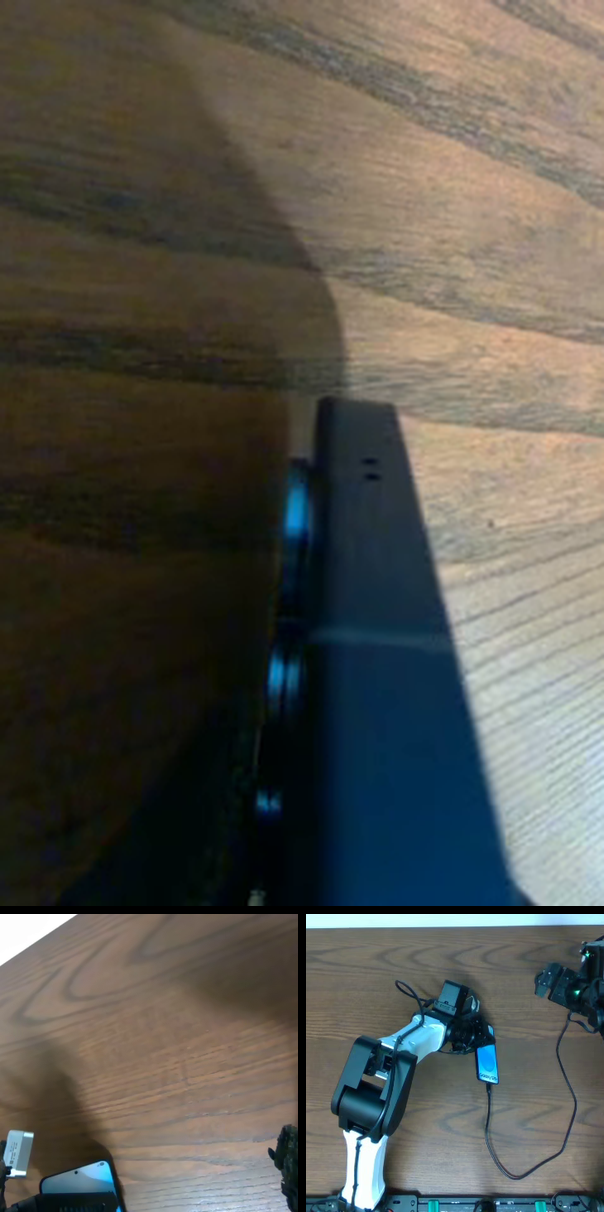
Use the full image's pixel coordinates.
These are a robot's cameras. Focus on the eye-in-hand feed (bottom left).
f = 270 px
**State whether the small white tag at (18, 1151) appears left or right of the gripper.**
Left

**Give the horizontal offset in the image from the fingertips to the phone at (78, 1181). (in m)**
Left 0.056 m

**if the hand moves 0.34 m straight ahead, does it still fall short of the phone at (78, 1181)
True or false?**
False

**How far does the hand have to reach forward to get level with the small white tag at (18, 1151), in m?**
Roughly 0.124 m

